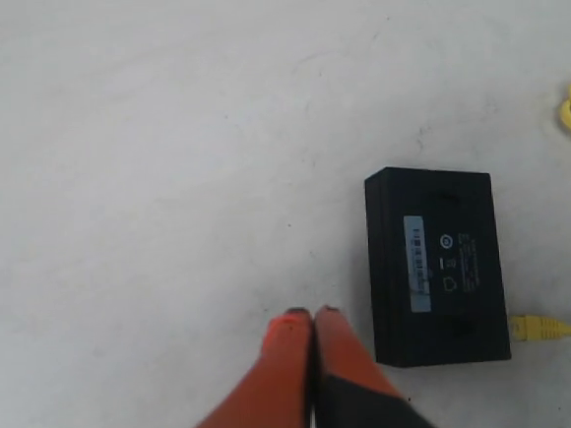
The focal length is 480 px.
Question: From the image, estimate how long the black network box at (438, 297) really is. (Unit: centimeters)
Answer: 8.1 centimeters

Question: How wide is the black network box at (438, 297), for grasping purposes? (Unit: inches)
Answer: 2.2 inches

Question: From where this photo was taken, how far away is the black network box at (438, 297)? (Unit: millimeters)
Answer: 200 millimeters

